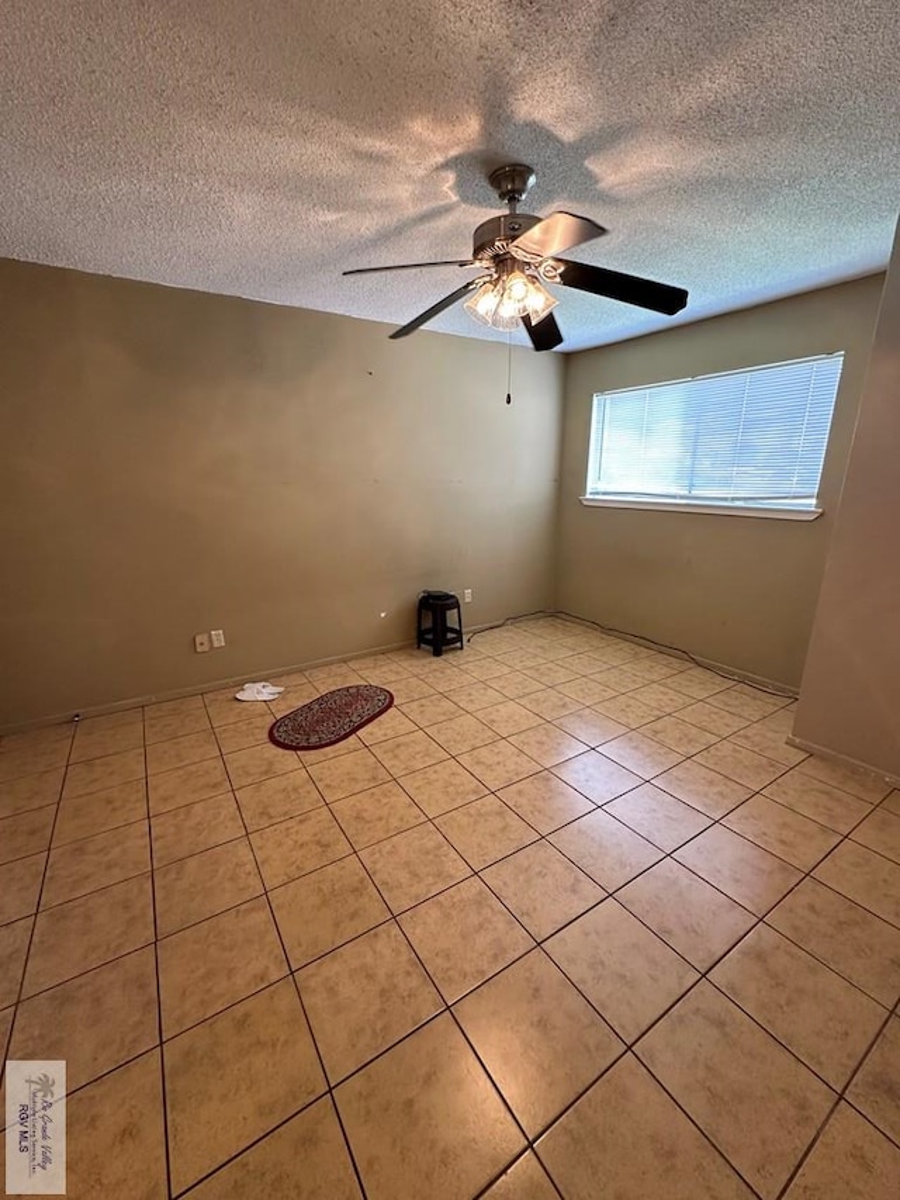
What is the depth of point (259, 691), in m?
3.09
